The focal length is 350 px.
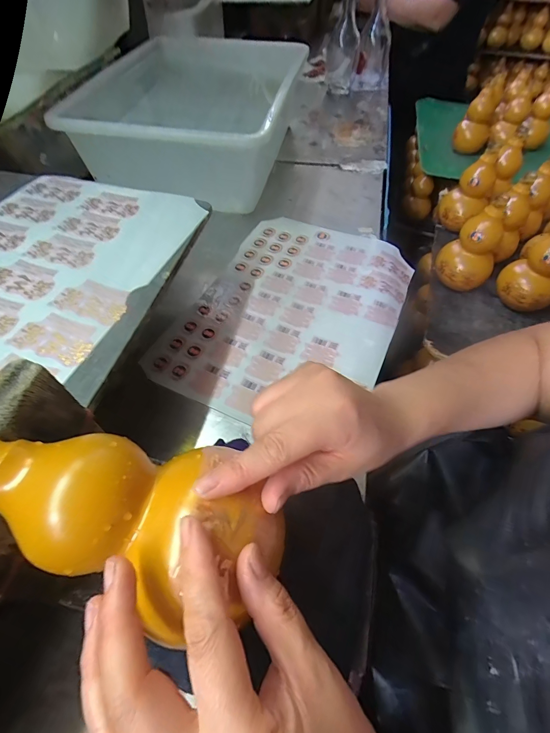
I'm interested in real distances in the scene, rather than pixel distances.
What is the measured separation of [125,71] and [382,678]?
1158 millimetres

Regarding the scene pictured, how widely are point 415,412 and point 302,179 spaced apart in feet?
2.051

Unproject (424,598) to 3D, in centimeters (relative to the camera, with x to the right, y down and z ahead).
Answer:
(12.9, 20.0, 30.2)

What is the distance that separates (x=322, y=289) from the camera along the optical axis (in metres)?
0.527

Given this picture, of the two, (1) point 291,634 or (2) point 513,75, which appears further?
(2) point 513,75

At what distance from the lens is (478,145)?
1047mm

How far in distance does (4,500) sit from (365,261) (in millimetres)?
526

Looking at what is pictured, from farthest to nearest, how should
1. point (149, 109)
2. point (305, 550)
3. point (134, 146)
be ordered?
1. point (149, 109)
2. point (134, 146)
3. point (305, 550)

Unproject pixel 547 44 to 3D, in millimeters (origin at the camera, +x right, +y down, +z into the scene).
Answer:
(1033, -1220, 1329)

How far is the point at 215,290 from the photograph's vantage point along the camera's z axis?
529 mm

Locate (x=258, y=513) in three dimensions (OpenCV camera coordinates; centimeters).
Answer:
(-0.9, 7.6, 18.1)

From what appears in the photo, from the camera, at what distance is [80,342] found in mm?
313

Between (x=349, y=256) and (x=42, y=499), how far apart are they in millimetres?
521

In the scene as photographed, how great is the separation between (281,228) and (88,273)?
13.89 inches

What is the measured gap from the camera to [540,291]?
0.623 metres

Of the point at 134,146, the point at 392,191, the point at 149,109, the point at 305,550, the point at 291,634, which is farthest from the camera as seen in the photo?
the point at 392,191

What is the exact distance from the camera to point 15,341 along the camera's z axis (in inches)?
12.22

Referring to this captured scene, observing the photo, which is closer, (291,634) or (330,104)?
(291,634)

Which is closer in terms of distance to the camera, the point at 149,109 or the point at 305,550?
the point at 305,550

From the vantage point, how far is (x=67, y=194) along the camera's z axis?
45.0cm

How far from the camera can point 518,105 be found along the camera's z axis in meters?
0.928

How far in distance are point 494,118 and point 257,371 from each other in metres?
1.075

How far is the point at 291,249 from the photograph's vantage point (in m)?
0.584
